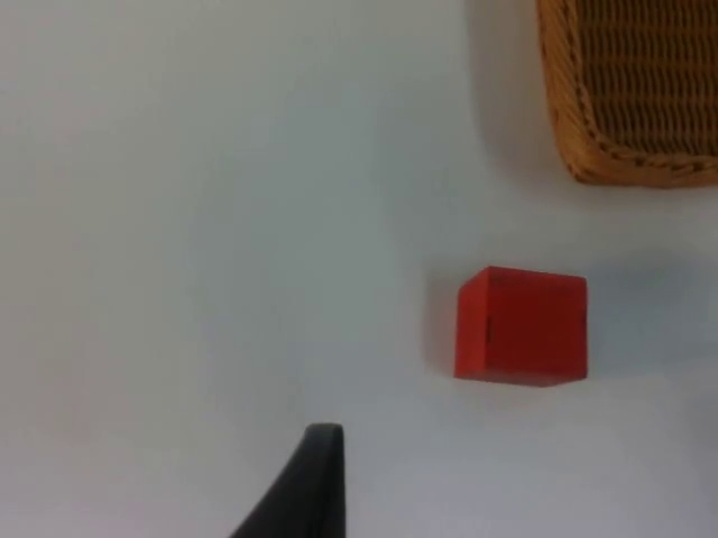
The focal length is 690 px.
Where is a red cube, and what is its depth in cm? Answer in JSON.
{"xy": [522, 325], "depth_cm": 31.4}
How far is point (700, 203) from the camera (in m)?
0.402
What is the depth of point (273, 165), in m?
0.366
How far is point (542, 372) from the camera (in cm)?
31.2
